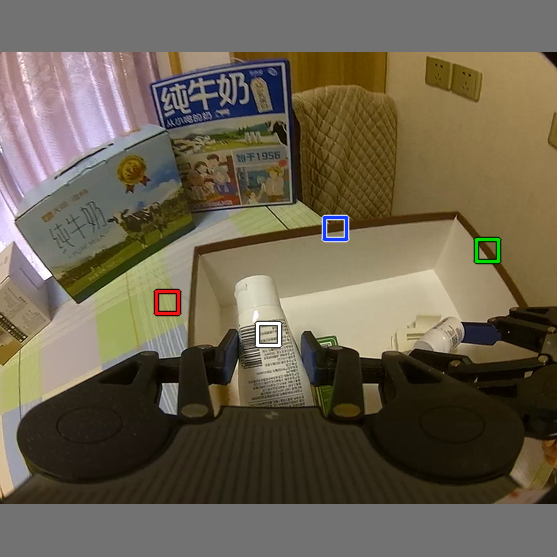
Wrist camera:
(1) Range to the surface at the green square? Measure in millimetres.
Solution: 237 millimeters.
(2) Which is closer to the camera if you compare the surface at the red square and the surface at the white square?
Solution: The surface at the white square.
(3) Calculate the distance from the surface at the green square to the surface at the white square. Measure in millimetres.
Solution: 290 millimeters.
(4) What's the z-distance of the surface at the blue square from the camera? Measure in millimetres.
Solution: 280 millimeters.
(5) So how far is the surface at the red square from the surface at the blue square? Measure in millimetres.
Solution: 263 millimeters.
